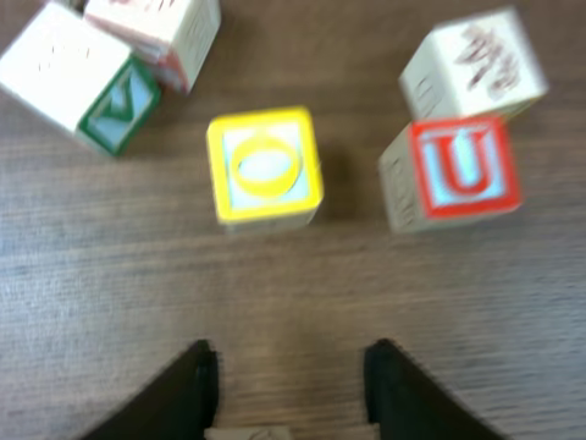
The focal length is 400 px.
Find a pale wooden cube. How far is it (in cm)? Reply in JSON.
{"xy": [473, 75], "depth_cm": 12.2}
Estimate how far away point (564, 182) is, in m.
0.15
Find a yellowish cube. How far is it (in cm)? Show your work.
Position in the image: (266, 177)
Opposite edges: (213, 178), (318, 165)
Size in the image = sqrt((318 - 213)**2 + (178 - 165)**2) = 106 px
Real size ~ 3.0 cm
Depth = focal length * real size / size in the image = 400 * 3.0 / 106 = 11.3 cm
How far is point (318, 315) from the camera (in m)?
0.14
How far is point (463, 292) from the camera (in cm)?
14.1
